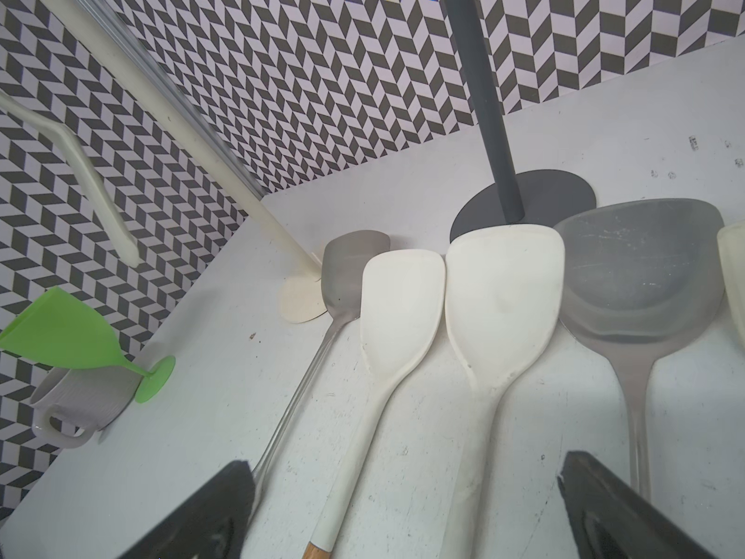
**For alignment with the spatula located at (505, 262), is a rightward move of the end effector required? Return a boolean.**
true

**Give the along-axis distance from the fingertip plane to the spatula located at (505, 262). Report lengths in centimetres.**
about 15.6 centimetres

